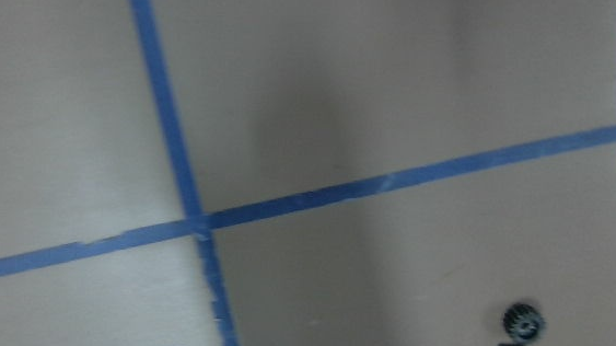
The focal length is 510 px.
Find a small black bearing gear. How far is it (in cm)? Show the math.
Position in the image: (522, 321)
Endpoints: (508, 309), (537, 338)
Size in the image = √((537 − 508)² + (338 − 309)²) = 41 px
True size ≈ 2.5 cm
Distance from the camera = focal length × true size ÷ size in the image = 510 × 2.5 ÷ 41 = 31.1 cm
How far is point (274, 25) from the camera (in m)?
0.25
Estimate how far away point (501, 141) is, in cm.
27.4
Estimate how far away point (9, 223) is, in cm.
27.0
